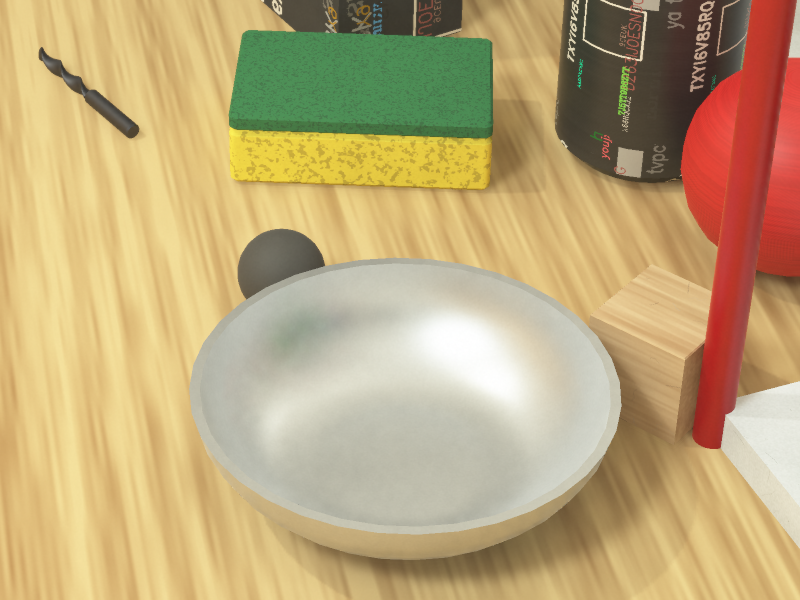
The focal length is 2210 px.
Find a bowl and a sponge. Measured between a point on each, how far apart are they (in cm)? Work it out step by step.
Bowl: pixel (405, 406), depth ≈ 65.9 cm
Sponge: pixel (362, 110), depth ≈ 74.5 cm
Difference in the image plane ≈ 9.7 cm
Depth difference = 74.5 − 65.9 = 8.6 cm
Distance = √(difference in the image plane² + depth difference²) = √(9.7² + 8.6²) = 13.0 cm
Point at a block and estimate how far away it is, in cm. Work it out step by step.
Pixel: (656, 349)
Edges: (634, 424), (656, 266)
Size in the image = √((656 − 634)² + (424 − 266)²) = 160 px
Physical size ≈ 4.8 cm
Depth = focal length × physical size / size in the image = 2210 × 4.8 / 160 = 66.3 cm
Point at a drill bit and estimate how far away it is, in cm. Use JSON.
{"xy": [91, 96], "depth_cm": 79.0}
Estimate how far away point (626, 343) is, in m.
0.646
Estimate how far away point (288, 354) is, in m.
0.660
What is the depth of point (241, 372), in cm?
64.6
